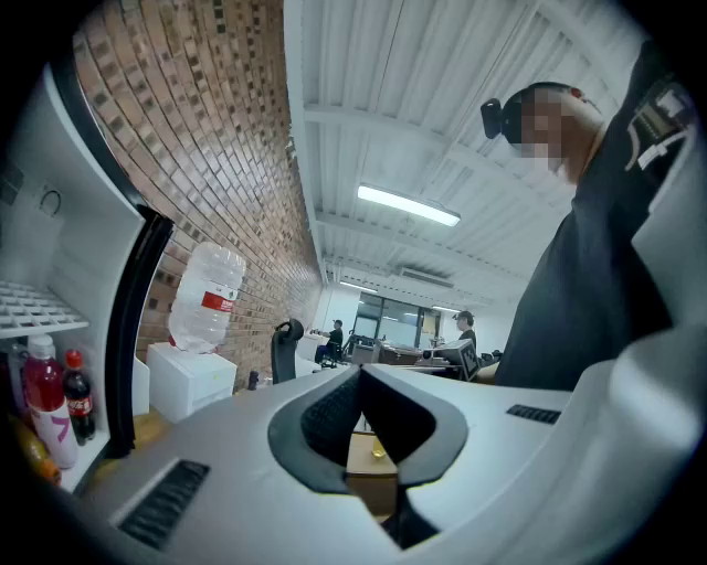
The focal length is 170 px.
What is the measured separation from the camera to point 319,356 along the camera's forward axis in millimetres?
4011

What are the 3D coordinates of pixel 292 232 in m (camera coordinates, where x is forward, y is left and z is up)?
(1.873, 0.750, 0.579)

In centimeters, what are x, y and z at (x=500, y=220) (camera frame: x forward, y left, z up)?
(187.8, -210.9, 88.0)

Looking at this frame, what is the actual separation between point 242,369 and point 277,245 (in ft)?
4.299

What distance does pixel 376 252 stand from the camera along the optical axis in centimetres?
376.7

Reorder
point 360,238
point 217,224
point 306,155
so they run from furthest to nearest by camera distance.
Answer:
point 360,238, point 306,155, point 217,224

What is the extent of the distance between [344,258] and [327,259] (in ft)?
1.482

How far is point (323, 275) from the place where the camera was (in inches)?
184.44

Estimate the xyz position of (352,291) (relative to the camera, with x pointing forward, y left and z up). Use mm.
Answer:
(4839, 65, -326)

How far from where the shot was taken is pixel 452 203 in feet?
6.395

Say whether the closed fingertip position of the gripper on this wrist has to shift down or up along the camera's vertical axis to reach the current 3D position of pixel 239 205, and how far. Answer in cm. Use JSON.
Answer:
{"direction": "up", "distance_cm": 52.9}

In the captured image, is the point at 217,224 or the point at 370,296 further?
the point at 370,296

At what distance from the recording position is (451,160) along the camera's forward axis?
55.21 inches

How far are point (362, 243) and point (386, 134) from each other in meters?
2.367

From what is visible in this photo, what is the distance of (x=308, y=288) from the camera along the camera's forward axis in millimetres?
3644

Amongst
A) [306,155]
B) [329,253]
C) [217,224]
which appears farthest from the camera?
[329,253]

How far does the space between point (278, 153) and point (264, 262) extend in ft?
3.074

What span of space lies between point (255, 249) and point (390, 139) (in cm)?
169.3

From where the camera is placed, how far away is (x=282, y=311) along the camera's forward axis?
7.403 feet

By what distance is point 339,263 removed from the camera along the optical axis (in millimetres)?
4305

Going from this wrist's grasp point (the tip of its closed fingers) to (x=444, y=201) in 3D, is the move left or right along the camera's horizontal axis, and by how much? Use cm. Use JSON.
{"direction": "right", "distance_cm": 119.4}

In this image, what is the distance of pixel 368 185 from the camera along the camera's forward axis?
159.8 centimetres

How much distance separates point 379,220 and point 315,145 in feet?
5.006

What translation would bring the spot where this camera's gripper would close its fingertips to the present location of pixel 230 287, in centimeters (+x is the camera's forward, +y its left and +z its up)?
(51.2, 54.7, 2.4)

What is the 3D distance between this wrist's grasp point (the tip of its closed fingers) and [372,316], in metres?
4.749

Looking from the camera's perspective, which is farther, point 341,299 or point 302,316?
point 341,299

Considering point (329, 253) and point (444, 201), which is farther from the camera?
point (329, 253)
